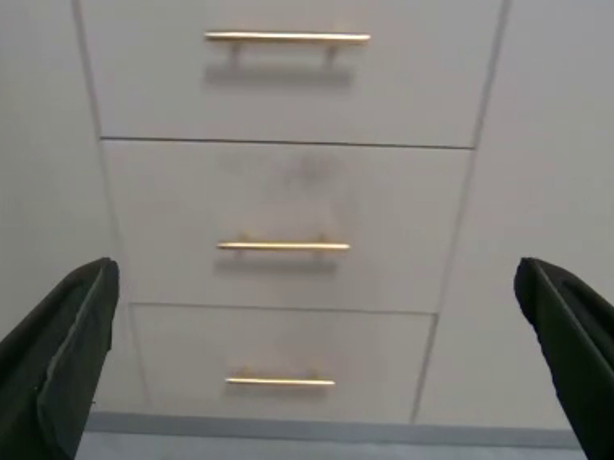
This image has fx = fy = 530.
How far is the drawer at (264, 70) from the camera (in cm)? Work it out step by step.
Physical size ≈ 38.4 cm
Edge pixels: (93, 70), (486, 70)
Apparent size = 486 − 93 = 393 px
Depth = focal length × physical size / apparent size = 530 × 38.4 / 393 = 51.8 cm
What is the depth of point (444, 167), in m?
0.576
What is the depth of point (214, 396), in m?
0.818
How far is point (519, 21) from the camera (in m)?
0.490
